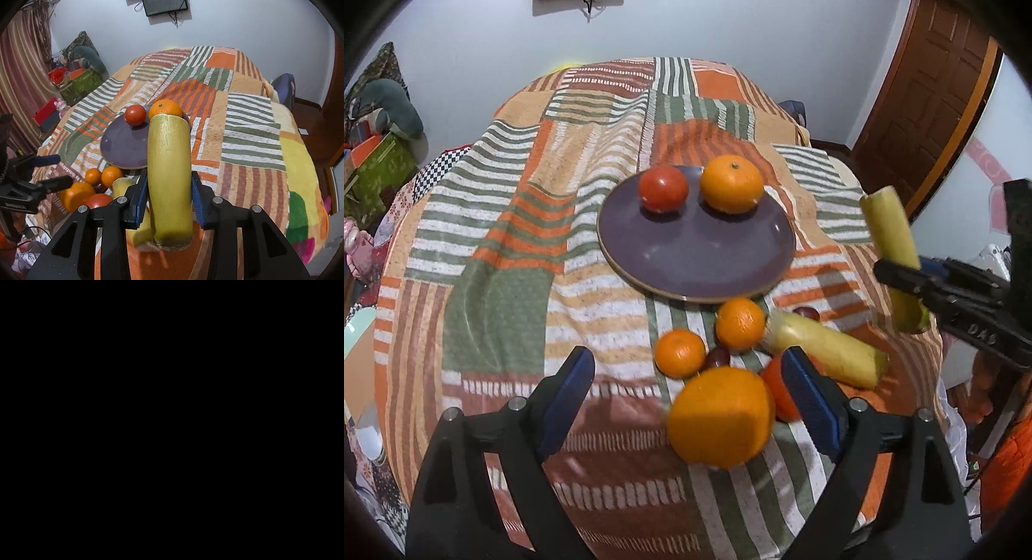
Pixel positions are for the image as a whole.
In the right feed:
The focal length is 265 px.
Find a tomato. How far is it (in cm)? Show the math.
Location: (664, 188)
Opposite edges: (637, 190), (688, 190)
Span in pixels = 688 - 637 = 51 px
True span: about 4.7 cm
Distance from the camera = focal length * true span / span in pixels = 265 * 4.7 / 51 = 24.4 cm
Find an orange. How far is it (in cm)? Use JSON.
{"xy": [732, 184], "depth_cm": 24.1}
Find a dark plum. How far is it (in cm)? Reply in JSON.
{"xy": [716, 356], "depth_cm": 17.2}
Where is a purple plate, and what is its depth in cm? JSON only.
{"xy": [697, 254], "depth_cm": 23.7}
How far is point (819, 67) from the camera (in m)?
1.13
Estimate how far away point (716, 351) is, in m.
0.17
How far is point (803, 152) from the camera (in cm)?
38.8
